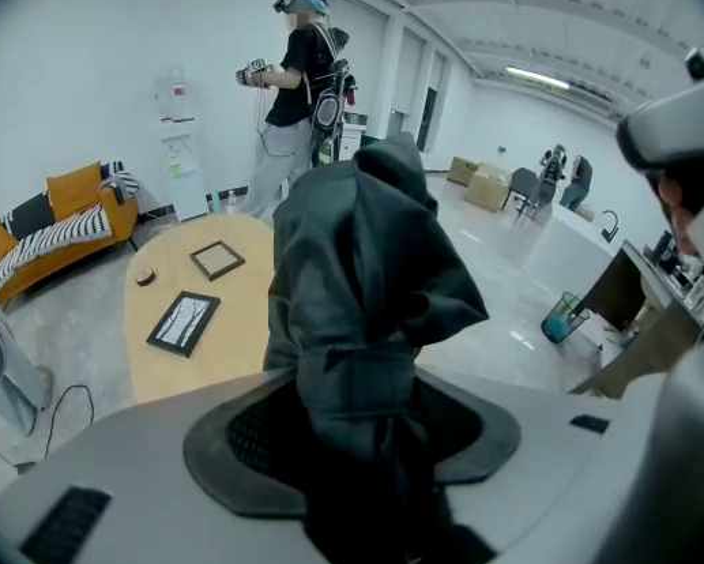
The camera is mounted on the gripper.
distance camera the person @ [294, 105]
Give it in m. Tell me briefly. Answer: Roughly 0.84 m from the viewpoint.
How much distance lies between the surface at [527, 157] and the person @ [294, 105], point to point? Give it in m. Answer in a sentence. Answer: The distance is about 5.31 m.
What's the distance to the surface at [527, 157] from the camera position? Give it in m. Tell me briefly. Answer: About 3.31 m.
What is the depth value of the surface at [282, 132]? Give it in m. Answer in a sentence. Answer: The depth is 0.93 m.
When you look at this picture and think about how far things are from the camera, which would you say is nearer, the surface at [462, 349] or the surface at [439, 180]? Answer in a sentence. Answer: The surface at [462, 349] is closer.
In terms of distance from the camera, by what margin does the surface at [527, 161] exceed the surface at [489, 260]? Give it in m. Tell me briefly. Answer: 1.79 m more distance.
